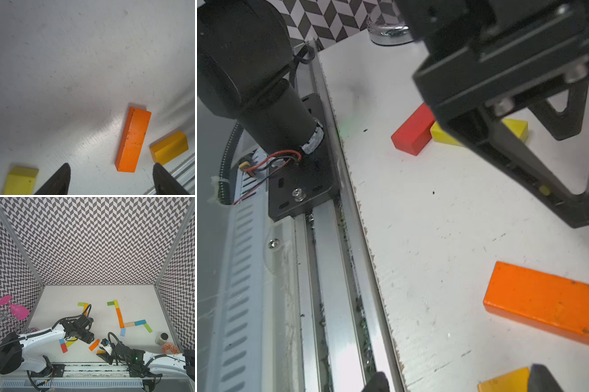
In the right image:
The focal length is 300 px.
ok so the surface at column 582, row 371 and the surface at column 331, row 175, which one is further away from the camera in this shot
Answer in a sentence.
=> Between the surface at column 582, row 371 and the surface at column 331, row 175, the object deeper in the scene is the surface at column 331, row 175.
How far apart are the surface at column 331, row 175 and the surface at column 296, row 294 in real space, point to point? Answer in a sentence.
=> Taking depth into account, the surface at column 331, row 175 and the surface at column 296, row 294 are 0.111 metres apart.
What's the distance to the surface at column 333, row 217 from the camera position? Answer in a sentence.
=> The distance from the camera to the surface at column 333, row 217 is 0.280 metres.
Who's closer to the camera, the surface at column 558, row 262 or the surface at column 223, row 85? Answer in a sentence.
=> Comparing the surface at column 558, row 262 and the surface at column 223, row 85, the smaller distance from the camera belongs to the surface at column 558, row 262.
